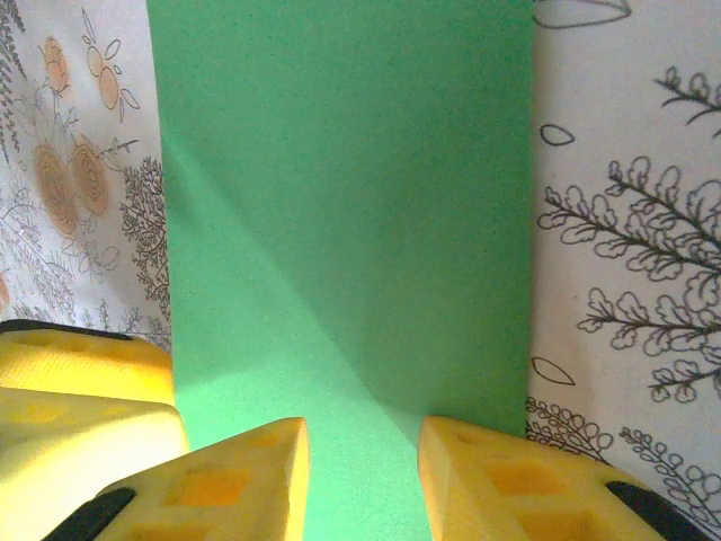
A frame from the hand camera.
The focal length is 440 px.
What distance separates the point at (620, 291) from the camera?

62 millimetres

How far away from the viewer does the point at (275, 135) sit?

95 millimetres

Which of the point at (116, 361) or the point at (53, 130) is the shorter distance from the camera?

the point at (116, 361)

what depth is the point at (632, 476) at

68 millimetres

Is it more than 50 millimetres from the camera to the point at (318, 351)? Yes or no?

yes

